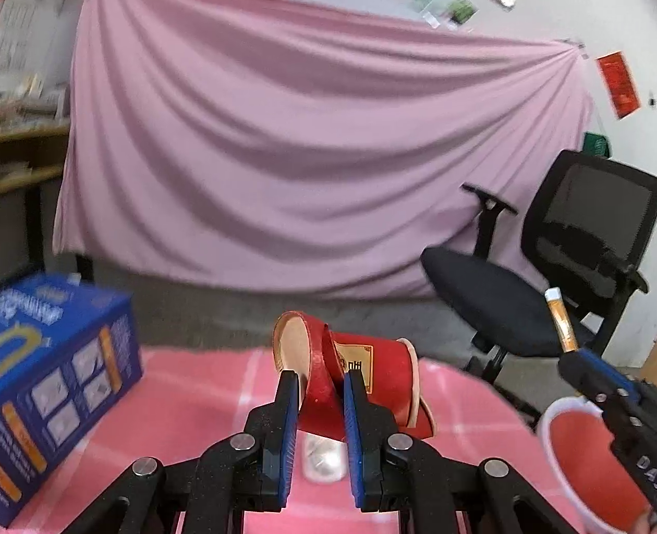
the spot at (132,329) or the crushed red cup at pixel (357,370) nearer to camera The crushed red cup at pixel (357,370).
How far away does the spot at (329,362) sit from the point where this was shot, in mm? Approximately 119 millimeters.
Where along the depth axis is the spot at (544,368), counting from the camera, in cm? Approximately 137.4 centimeters.
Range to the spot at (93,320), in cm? Approximately 17.4 centimeters.
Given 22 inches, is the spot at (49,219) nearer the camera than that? No.
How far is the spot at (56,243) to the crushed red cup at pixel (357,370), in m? Approximately 1.103 meters.
